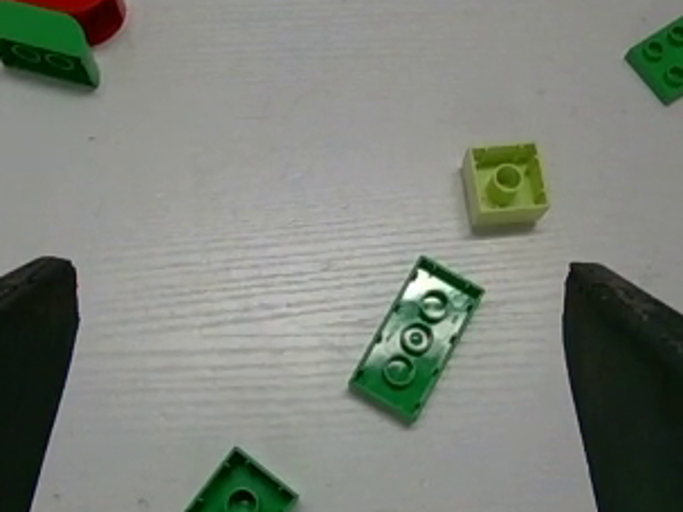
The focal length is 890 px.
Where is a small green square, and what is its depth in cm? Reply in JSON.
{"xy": [241, 508], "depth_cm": 34.6}
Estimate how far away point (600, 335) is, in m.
0.126
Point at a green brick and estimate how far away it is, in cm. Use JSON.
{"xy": [425, 320], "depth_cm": 37.9}
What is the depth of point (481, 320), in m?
0.387
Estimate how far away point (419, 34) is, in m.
0.437
